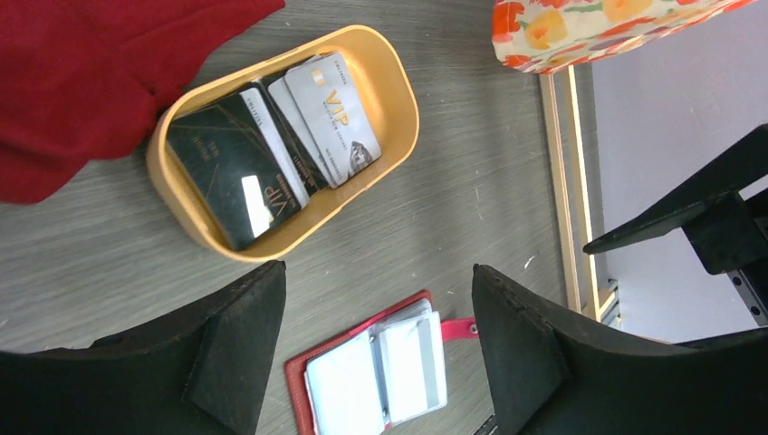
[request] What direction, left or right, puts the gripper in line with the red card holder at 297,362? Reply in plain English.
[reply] Pretty sure it's left.
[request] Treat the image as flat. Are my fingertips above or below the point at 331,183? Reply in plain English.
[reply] In the image, the fingertips are below the point at 331,183.
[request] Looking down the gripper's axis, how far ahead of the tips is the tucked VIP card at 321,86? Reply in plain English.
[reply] 173 mm ahead.
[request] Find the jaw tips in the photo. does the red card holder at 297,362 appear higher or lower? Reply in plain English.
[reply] In the photo, the red card holder at 297,362 appears lower than the jaw tips.
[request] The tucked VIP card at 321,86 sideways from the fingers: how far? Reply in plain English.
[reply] Roughly 43 mm left for the tucked VIP card at 321,86.
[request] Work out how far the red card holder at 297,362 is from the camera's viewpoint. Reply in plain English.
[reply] Its depth is about 288 mm.
